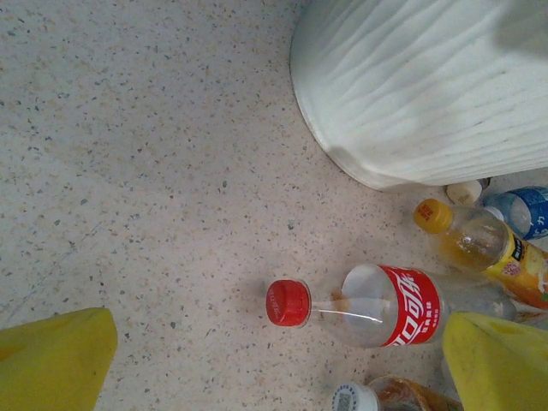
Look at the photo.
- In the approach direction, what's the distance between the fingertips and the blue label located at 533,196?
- 27.0 cm.
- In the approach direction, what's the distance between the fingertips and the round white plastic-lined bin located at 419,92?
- 14.9 cm.
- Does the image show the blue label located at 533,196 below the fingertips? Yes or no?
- No.
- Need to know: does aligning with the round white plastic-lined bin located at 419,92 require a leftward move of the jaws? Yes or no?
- No.
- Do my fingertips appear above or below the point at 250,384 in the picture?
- Above.
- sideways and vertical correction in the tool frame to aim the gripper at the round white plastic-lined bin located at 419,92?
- Right by 8.7 cm and up by 4.2 cm.
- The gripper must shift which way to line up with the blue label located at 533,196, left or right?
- Right.
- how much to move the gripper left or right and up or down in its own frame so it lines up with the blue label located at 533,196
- Right by 28.4 cm and down by 8.6 cm.
